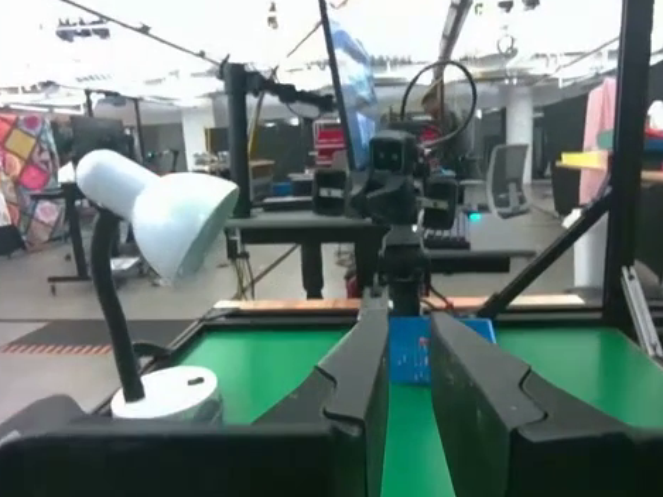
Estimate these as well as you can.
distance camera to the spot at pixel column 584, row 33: 4.4 m
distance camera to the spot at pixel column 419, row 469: 0.4 m
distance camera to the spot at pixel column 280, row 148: 5.1 m
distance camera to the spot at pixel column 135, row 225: 0.5 m
